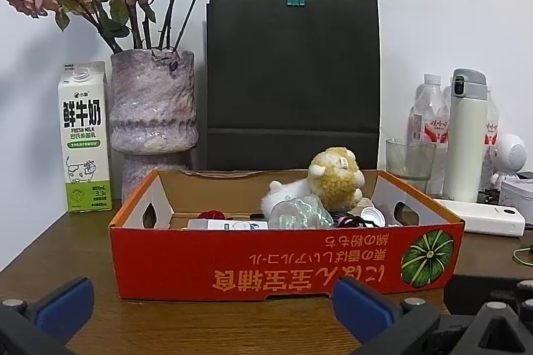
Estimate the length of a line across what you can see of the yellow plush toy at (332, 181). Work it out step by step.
Actual size ≈ 5.7 cm
Edge pixels: (311, 191), (359, 170)
Size in pixels = √((359 - 311)² + (191 - 170)²) = 52 px
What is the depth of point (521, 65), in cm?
58.3
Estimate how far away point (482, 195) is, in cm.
59.2
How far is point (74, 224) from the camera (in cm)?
52.2
